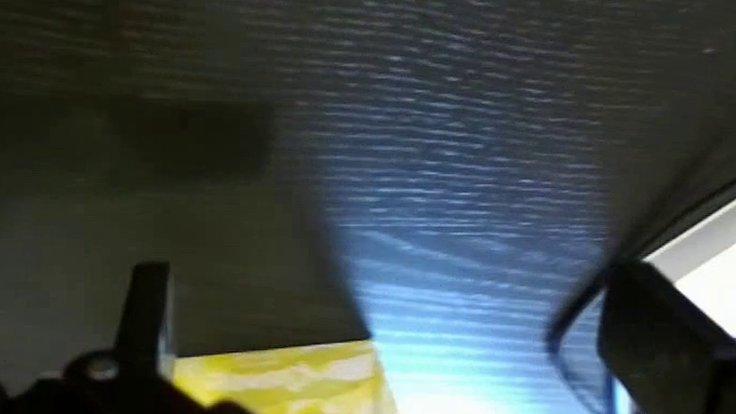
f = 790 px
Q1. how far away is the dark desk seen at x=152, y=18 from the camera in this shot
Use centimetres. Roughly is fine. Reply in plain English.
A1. The dark desk seen at x=152, y=18 lies at roughly 23 centimetres from the camera.

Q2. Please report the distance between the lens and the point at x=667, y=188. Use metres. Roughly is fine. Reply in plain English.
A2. Relative to the camera, the point at x=667, y=188 sits at a depth of 0.35 metres.

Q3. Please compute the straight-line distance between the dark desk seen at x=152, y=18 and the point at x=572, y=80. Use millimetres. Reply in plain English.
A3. Going straight from the dark desk seen at x=152, y=18 to the point at x=572, y=80 covers 151 millimetres.

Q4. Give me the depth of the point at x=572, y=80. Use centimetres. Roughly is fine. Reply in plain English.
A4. Along the camera's viewing axis, the point at x=572, y=80 is 30 centimetres out.

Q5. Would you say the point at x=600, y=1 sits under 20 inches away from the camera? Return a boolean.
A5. True

